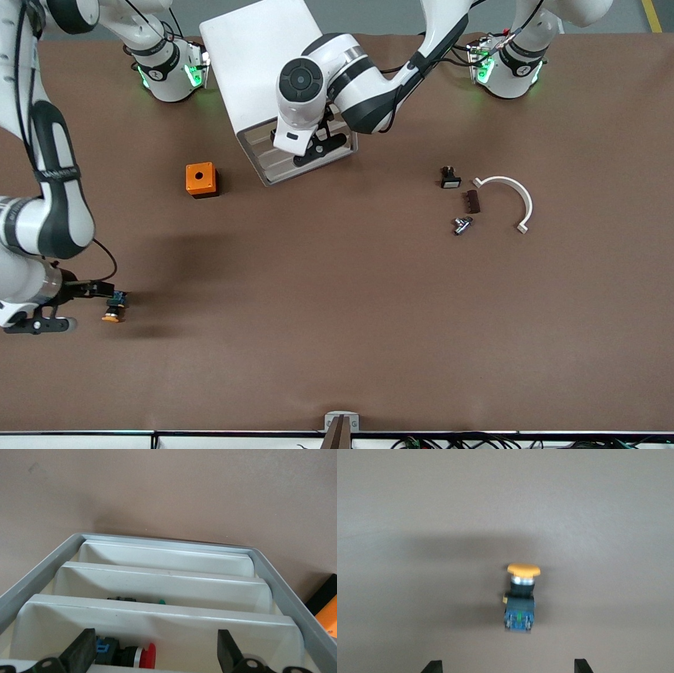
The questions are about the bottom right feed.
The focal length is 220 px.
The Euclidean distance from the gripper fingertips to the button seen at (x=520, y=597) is 0.12 metres.
